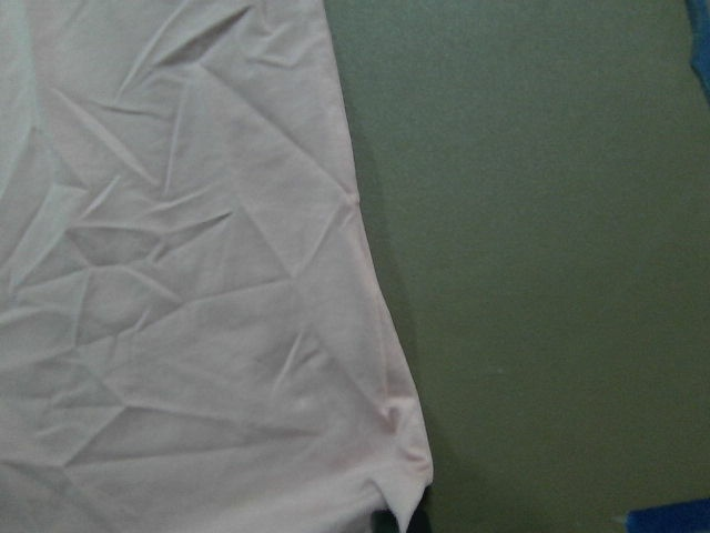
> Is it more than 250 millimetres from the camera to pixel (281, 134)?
No.
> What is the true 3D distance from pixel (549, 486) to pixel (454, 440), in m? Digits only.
0.033
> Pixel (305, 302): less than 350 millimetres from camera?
Yes.
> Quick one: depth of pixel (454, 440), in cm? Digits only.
16.9
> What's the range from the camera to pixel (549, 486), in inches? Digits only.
6.5
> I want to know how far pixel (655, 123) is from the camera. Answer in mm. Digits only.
169
